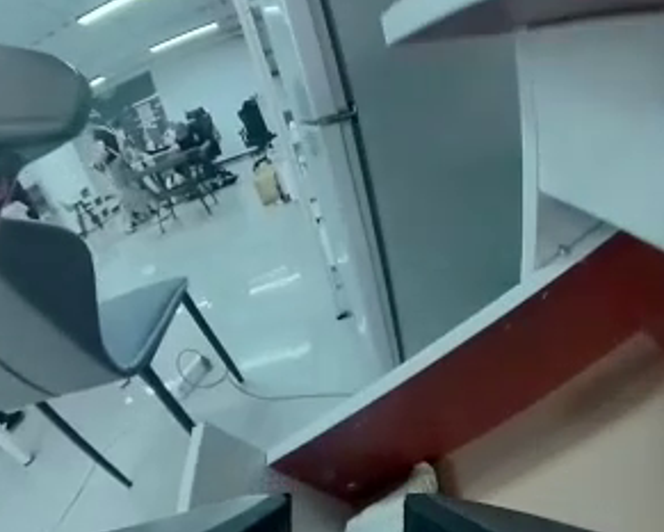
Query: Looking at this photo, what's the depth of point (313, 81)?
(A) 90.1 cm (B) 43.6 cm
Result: (B)
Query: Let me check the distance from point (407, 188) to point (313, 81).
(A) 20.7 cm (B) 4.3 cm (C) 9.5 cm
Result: (A)
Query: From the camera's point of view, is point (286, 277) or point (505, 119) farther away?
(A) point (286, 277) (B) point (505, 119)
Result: (A)
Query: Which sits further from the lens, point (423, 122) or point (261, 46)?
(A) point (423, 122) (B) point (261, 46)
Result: (B)
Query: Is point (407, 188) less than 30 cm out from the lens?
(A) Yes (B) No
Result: (B)
